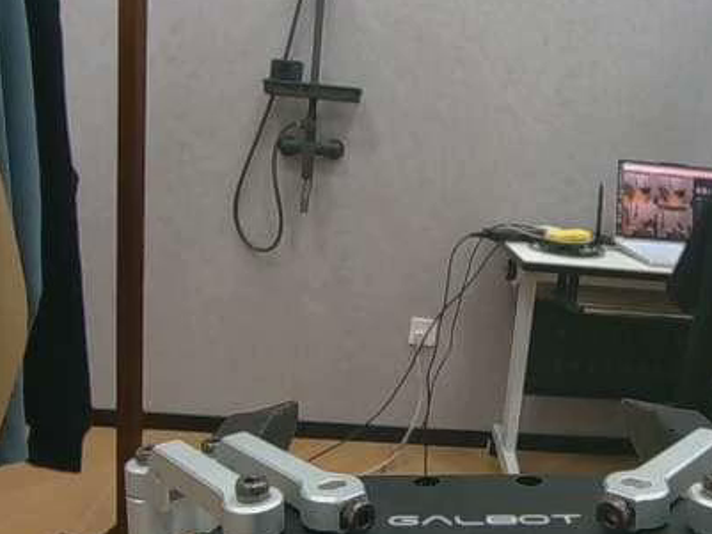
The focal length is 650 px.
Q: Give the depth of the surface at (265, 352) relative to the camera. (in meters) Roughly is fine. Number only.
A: 2.0
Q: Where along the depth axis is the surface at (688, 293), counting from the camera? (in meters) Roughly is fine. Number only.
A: 1.1
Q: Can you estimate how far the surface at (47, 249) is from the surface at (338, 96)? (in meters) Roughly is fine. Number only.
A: 1.1
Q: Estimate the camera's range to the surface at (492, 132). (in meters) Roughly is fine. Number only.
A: 1.8
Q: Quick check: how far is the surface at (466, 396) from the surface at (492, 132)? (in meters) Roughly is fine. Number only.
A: 0.8
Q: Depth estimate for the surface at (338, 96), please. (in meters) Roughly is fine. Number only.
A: 1.7
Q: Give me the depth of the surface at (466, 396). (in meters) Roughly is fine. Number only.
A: 2.0
